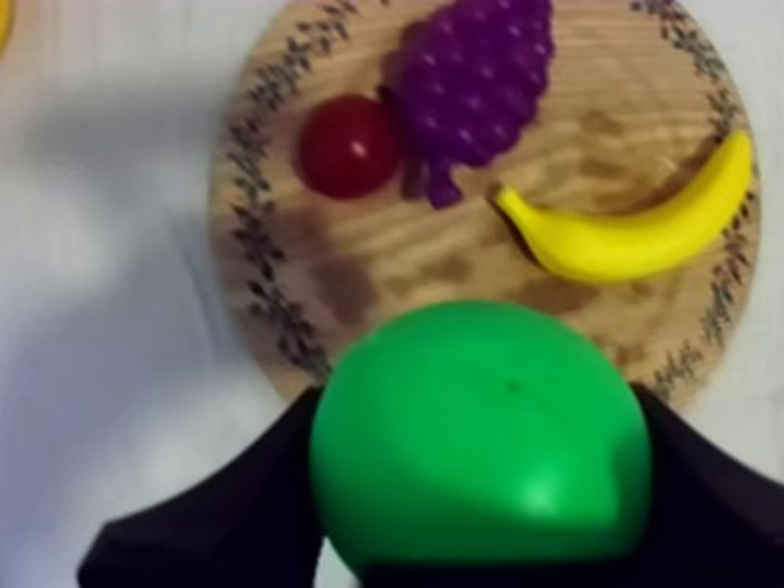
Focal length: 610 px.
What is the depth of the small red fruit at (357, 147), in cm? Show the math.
Real span ≈ 4.9 cm
Edge pixels: (299, 147), (401, 147)
Span in the image = 401 - 299 = 102 px
Distance from the camera = focal length × real span / span in the image = 610 × 4.9 / 102 = 29.3 cm
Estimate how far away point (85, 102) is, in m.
0.280
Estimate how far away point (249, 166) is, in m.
0.300
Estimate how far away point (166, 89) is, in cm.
29.2
